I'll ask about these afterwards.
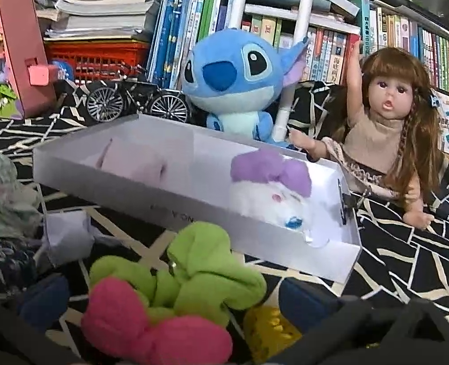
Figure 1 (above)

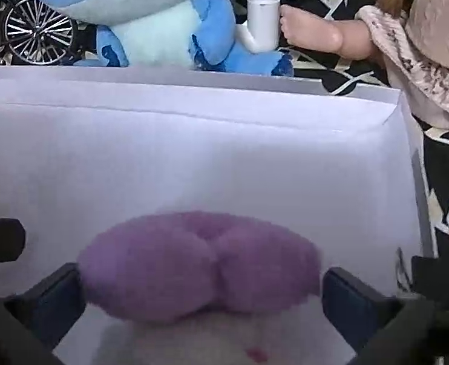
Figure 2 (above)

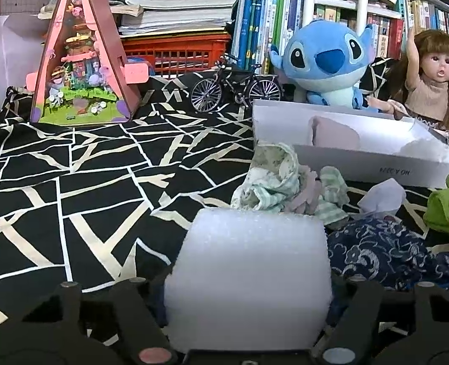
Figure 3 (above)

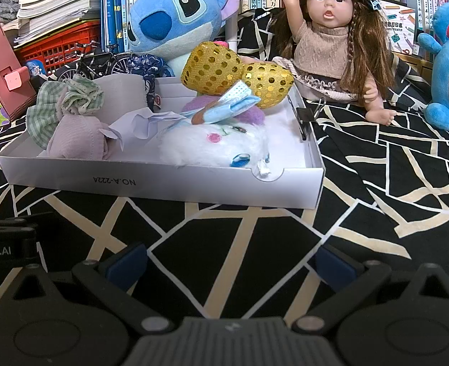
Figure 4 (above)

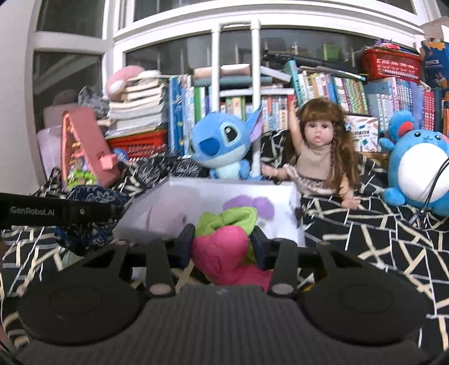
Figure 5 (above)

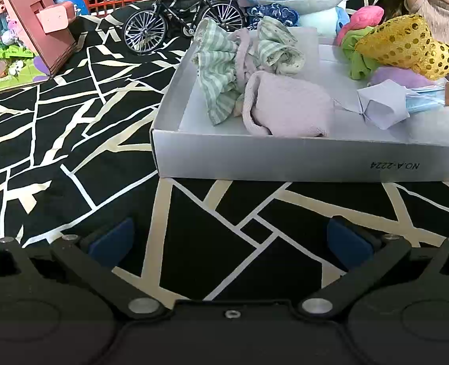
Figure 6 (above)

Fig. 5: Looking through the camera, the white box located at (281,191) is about 17 inches away.
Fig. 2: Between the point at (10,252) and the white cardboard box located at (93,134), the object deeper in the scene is the white cardboard box located at (93,134).
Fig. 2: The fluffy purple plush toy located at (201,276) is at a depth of 5 inches.
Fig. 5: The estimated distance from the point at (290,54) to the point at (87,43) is 31 inches.
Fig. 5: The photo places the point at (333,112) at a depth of 15 inches.
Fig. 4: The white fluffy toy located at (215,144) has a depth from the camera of 7 inches.
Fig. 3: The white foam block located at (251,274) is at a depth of 4 inches.
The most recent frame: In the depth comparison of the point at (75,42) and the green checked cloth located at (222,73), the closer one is the green checked cloth located at (222,73).
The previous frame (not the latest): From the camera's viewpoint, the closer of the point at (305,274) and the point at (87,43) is the point at (305,274).
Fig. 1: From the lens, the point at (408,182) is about 16 inches away.
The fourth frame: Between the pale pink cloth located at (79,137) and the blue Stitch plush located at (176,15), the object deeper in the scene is the blue Stitch plush.
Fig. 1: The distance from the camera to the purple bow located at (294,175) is 12 inches.
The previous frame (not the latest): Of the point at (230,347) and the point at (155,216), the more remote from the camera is the point at (155,216).
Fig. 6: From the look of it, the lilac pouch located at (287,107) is 7 inches from the camera.
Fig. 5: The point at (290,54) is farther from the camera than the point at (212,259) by 15 inches.
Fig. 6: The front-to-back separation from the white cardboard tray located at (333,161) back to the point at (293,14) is 5 inches.
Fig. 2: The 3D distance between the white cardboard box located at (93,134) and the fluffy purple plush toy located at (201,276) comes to 6 inches.
